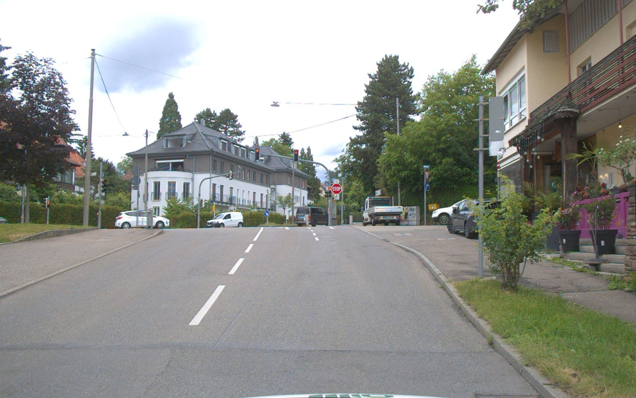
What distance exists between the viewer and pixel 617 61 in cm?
1323

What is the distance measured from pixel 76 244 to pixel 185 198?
52063 mm

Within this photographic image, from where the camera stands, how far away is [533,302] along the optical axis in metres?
6.76

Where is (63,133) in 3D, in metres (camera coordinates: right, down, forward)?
(-12.50, -2.83, 25.71)

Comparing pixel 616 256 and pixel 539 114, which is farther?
pixel 539 114

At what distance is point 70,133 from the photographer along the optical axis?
25898 millimetres

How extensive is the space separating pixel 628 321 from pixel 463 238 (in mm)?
14516

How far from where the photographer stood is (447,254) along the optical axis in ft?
48.5

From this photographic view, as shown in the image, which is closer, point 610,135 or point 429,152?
point 610,135

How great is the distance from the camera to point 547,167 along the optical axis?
19789 mm

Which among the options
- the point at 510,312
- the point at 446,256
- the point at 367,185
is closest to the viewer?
the point at 510,312

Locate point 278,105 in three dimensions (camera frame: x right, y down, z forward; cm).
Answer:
(-274, -519, 3247)

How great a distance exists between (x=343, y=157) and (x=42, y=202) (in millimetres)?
32925

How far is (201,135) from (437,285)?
6782cm

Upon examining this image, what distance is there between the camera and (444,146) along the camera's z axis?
37.4 meters

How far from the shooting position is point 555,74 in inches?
784

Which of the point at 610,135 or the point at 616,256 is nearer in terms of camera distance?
the point at 616,256

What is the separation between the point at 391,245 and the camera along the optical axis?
61.0 feet

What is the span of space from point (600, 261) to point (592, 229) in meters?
3.25

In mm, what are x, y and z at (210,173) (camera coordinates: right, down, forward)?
(-14935, -2805, 70604)

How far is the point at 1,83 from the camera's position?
196ft

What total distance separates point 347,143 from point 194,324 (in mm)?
49795

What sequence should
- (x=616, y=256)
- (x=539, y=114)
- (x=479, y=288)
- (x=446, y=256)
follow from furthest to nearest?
(x=539, y=114), (x=446, y=256), (x=616, y=256), (x=479, y=288)
